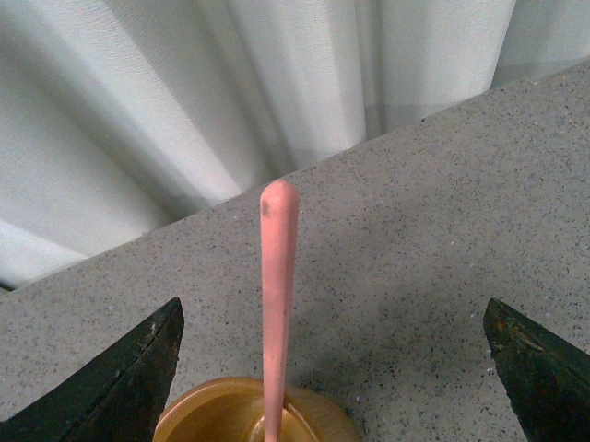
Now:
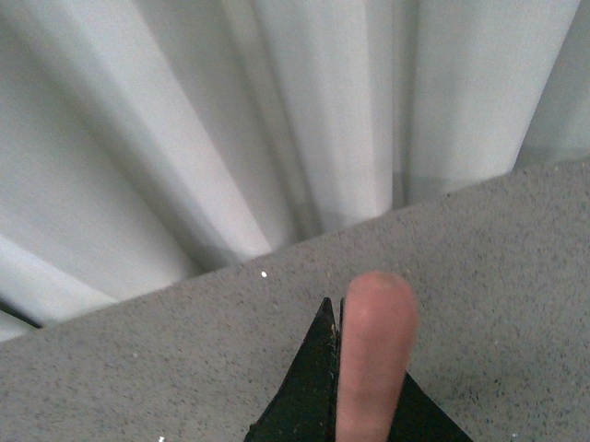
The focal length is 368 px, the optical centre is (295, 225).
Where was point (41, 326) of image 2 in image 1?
[14, 288]
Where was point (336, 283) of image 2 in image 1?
[308, 219]
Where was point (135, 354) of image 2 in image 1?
[110, 307]
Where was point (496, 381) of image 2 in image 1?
[471, 302]
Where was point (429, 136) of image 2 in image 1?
[400, 58]
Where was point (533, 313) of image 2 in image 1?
[509, 233]
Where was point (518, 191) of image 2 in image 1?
[495, 110]
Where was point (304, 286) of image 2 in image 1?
hidden
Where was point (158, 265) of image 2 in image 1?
[124, 216]
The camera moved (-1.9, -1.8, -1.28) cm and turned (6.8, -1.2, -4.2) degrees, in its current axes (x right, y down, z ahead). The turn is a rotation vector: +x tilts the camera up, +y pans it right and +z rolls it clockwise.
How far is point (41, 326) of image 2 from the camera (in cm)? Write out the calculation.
Match in image 1: (14, 288)
Lens distortion: small
Corrected for the turn = (14, 288) rotated by (-6.8, 1.2, 4.2) degrees = (14, 312)
Shift in x = 14 - 41 = -27 px
Pixels from centre = 14 - 295 = -281 px
Depth = (focal length · move right - pixels from centre · move ahead) / shift = (368 · (-1.9) - (-281) · (-1.28)) / (-27) = (-699.2 - 359.68) / (-27) = -1058.88 / (-27) = 39.2 cm
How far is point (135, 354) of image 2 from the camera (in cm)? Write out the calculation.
Match in image 1: (110, 307)
Lens distortion: small
Corrected for the turn = (110, 307) rotated by (-6.8, 1.2, 4.2) degrees = (107, 339)
Shift in x = 107 - 135 = -28 px
Pixels from centre = 107 - 295 = -188 px
Depth = (focal length · move right - pixels from centre · move ahead) / shift = (368 · (-1.9) - (-188) · (-1.28)) / (-28) = (-699.2 - 240.64) / (-28) = -939.84 / (-28) = 33.6 cm
